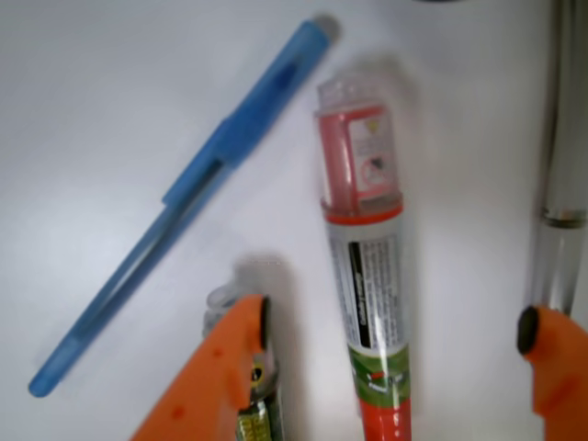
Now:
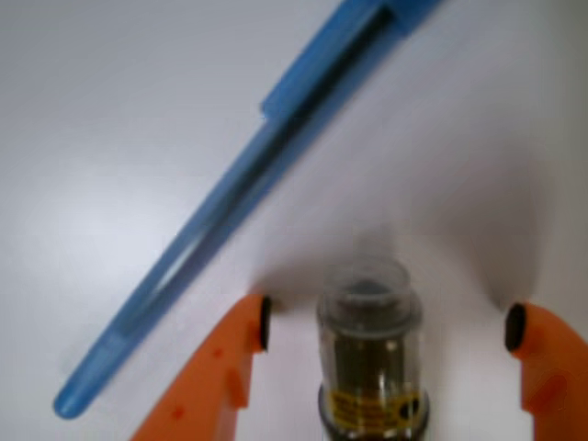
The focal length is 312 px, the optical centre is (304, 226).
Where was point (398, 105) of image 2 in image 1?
[240, 200]
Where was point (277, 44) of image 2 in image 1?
[167, 170]
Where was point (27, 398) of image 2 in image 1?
[9, 388]
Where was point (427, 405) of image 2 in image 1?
[264, 374]
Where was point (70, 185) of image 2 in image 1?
[45, 244]
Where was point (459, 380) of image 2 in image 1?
[307, 364]
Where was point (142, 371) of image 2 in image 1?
[92, 365]
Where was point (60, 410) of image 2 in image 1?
[34, 391]
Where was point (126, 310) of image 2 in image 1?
[79, 322]
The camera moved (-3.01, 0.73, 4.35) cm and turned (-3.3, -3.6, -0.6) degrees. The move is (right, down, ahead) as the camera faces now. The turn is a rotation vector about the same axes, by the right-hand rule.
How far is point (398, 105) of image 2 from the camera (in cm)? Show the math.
In image 1: (240, 200)
Lens distortion: small
With the camera's turn undone = (240, 200) rotated by (3.3, 3.6, 0.6) degrees = (260, 182)
Disparity in x = 260 - 398 = -138 px
Pixels from centre = 260 - 304 = -44 px
Depth = (focal length * move right - pixels from centre * move ahead) / disparity = (312 * (-3.01) - (-44) * 4.35) / (-138) = (-939.12 - (-191.4)) / (-138) = -747.72 / (-138) = 5.4 cm
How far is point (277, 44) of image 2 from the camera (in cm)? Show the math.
In image 1: (167, 170)
Lens distortion: small
With the camera's turn undone = (167, 170) rotated by (3.3, 3.6, 0.6) degrees = (189, 152)
Disparity in y = 152 - 44 = 108 px
Pixels from centre = 152 - 226 = -74 px
Depth = (focal length * move down - pixels from centre * move ahead) / disparity = (312 * 0.73 - (-74) * 4.35) / 108 = (227.76 - (-321.9)) / 108 = 549.66 / 108 = 5.1 cm
